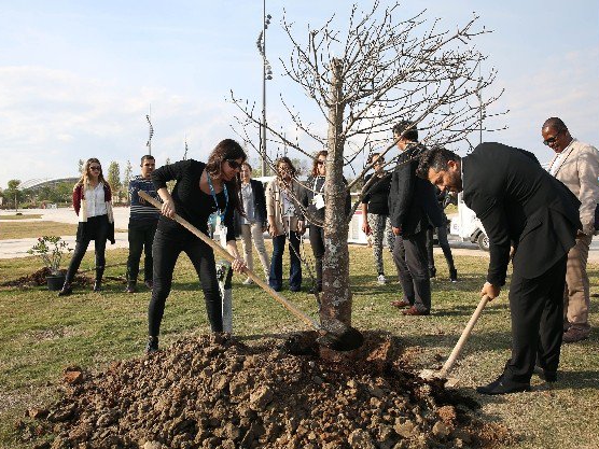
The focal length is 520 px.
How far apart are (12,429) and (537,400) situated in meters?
3.64

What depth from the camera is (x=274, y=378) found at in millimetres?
3308

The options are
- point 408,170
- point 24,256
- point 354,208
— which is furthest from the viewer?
point 24,256

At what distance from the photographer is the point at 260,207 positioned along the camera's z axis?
843 cm

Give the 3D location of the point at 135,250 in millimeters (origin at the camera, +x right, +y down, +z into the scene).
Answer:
(-2595, 408, 8227)

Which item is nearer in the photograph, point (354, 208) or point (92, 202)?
point (354, 208)

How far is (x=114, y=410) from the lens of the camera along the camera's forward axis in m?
3.43

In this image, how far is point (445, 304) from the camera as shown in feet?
22.4

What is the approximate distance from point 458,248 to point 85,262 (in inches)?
375

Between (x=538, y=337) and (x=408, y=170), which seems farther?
(x=408, y=170)

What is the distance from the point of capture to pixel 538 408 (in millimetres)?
3619

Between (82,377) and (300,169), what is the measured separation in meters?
2.68

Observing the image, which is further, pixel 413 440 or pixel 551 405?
pixel 551 405

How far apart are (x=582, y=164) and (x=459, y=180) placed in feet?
6.77

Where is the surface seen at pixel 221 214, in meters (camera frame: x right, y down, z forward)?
(-0.75, -0.09, 4.97)

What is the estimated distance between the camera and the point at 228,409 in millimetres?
3136

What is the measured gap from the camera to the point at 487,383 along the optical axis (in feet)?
13.4

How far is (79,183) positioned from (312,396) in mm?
6501

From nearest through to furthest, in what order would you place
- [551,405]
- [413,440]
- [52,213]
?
[413,440]
[551,405]
[52,213]

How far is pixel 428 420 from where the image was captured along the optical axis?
3.27 metres

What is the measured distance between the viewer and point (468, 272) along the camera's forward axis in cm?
948

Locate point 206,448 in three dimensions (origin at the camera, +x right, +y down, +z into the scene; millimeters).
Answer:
(-525, 1264, 2935)

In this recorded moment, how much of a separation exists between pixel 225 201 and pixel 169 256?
0.73 m
